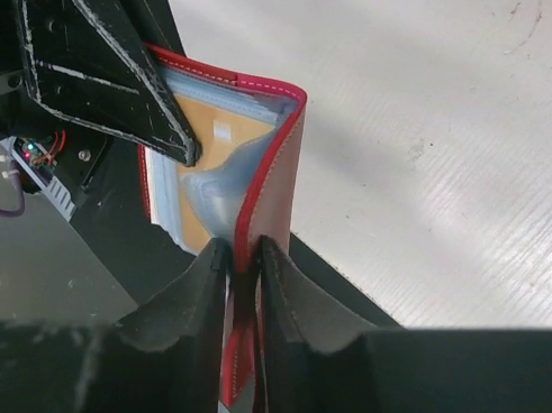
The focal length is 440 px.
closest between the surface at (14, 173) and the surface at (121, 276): surface at (121, 276)
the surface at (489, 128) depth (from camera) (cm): 32.3
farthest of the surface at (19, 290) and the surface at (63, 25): surface at (19, 290)
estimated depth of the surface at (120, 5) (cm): 16.2
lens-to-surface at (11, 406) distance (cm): 2.9
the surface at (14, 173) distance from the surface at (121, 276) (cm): 21.9
